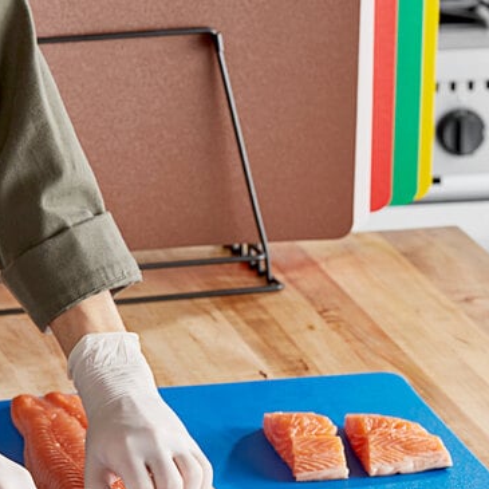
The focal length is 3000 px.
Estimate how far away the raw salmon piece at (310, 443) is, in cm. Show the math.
Edge pixels: (267, 440), (342, 440)
Physical size ~ 6.5 cm
Apparent size = 342 - 267 = 75 px
Depth = focal length * physical size / apparent size = 3000 * 6.5 / 75 = 260.0 cm
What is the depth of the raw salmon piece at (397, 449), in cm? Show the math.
Edge pixels: (349, 445), (445, 445)
Physical size ~ 8.2 cm
Apparent size = 445 - 349 = 96 px
Depth = focal length * physical size / apparent size = 3000 * 8.2 / 96 = 256.2 cm
